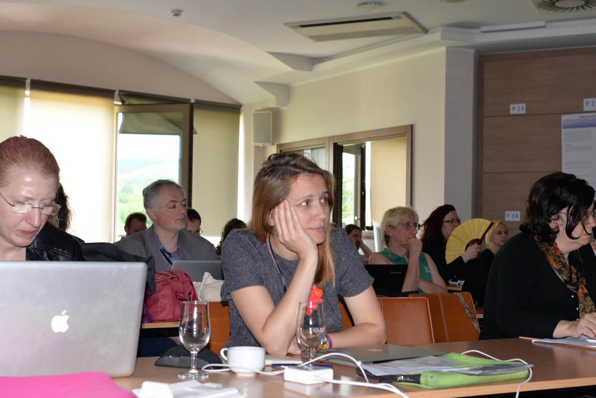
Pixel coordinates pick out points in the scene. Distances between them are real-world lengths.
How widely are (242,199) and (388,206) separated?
95.5 inches

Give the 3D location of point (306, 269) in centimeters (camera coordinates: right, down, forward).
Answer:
(2, 20, 207)

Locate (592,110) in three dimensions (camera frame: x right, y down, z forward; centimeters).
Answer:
(272, -82, 688)

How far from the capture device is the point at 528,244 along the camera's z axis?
9.03ft

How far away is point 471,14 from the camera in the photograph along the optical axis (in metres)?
6.50

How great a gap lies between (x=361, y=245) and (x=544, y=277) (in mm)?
4911

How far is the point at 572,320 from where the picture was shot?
2.64 meters

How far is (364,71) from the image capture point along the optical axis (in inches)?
315

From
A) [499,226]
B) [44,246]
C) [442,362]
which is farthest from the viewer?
[499,226]

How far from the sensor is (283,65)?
319 inches

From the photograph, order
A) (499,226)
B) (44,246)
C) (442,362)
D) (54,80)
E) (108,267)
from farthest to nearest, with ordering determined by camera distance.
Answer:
(54,80) → (499,226) → (44,246) → (442,362) → (108,267)

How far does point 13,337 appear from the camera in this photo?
4.59 feet

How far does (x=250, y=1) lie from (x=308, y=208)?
4.32 m

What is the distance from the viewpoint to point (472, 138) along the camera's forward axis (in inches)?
283

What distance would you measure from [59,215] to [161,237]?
132 cm

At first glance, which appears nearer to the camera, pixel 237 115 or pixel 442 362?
pixel 442 362

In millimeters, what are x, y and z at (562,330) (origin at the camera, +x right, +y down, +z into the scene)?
(883, 439, 2460)

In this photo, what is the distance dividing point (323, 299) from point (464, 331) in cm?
111

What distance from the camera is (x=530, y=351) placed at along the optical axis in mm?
2245

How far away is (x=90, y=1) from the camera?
632 cm

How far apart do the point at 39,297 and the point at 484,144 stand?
6366mm

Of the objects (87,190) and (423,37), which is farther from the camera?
(87,190)

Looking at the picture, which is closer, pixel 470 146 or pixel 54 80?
pixel 470 146
